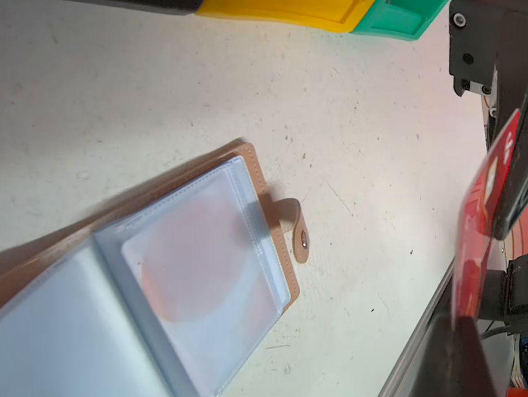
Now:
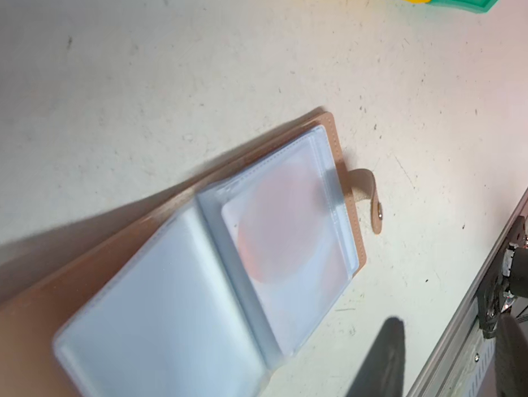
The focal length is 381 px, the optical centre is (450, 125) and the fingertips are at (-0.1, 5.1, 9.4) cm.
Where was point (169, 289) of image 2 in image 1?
[58, 335]
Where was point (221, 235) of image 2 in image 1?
[123, 275]
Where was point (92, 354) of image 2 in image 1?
out of view
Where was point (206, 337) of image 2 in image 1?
[106, 385]
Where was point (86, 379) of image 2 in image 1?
out of view
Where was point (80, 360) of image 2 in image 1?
out of view
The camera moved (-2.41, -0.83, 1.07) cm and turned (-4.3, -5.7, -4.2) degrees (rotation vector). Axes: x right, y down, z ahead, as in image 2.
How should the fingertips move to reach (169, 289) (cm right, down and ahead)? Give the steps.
Same point in image 1: (58, 335)
Lens distortion: small
With the camera's turn undone = (58, 335) rotated by (4.3, 5.7, 4.2) degrees = (129, 259)
Disparity in x = 129 - 169 = -40 px
Pixels from centre = 129 - 450 = -321 px
Depth = (focal length * move right - pixels from centre * move ahead) / disparity = (381 * (-2.41) - (-321) * 1.07) / (-40) = (-918.21 - (-343.47)) / (-40) = -574.74 / (-40) = 14.4 cm
Right of the camera: about -10.7 cm
Down from the camera: about 5.8 cm
Offset = (right, down, depth) - fingertips = (-10.7, 5.8, 14.4) - (-0.1, 5.1, 9.4) = (-10.6, 0.7, 5.0) cm
Would the fingertips close on that exact spot? no
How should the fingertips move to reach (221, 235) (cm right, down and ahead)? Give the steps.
Same point in image 1: (123, 275)
Lens distortion: small
With the camera's turn undone = (123, 275) rotated by (4.3, 5.7, 4.2) degrees = (182, 213)
Disparity in x = 182 - 221 = -39 px
Pixels from centre = 182 - 450 = -268 px
Depth = (focal length * move right - pixels from centre * move ahead) / disparity = (381 * (-2.41) - (-268) * 1.07) / (-39) = (-918.21 - (-286.76)) / (-39) = -631.45 / (-39) = 16.2 cm
Right of the camera: about -9.7 cm
Down from the camera: about 4.4 cm
Offset = (right, down, depth) - fingertips = (-9.7, 4.4, 16.2) - (-0.1, 5.1, 9.4) = (-9.6, -0.7, 6.8) cm
Would the fingertips close on that exact spot? no
